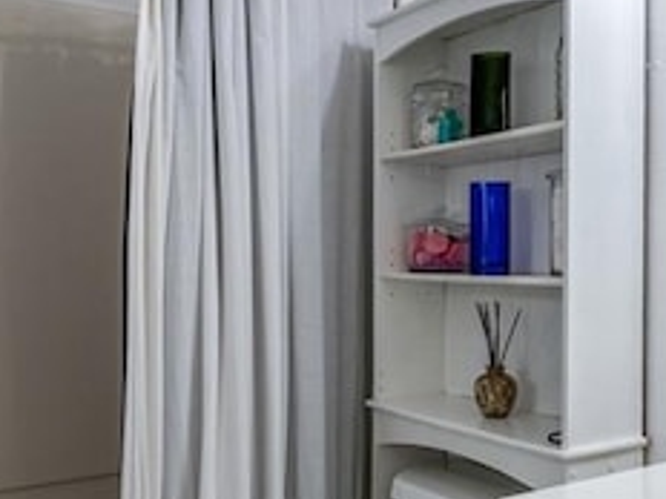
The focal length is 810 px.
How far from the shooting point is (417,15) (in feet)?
5.72

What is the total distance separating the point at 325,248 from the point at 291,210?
0.39 ft

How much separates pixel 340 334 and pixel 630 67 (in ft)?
2.94

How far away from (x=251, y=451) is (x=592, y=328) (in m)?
0.76

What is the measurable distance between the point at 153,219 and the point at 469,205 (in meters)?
0.64

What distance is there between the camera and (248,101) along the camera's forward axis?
1751 millimetres

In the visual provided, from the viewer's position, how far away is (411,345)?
1888 mm

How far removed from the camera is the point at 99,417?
2560mm

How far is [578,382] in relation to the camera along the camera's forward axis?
1327 millimetres

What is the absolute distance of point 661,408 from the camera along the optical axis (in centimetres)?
137

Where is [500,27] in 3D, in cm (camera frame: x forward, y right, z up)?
(173, 38, 48)

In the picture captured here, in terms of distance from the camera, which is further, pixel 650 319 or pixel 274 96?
pixel 274 96

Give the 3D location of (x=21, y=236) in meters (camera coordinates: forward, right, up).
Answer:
(2.50, -0.84, 0.03)

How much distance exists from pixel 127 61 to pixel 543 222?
4.97ft

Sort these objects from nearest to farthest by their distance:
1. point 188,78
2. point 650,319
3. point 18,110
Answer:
point 650,319
point 188,78
point 18,110

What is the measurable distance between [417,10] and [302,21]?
27cm

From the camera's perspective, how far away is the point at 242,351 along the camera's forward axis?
1.69 m

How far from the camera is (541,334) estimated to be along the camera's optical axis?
161cm

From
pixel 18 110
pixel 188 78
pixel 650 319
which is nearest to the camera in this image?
pixel 650 319

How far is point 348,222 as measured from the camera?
190cm

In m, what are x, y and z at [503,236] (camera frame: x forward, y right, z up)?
(1.64, 0.36, 0.03)
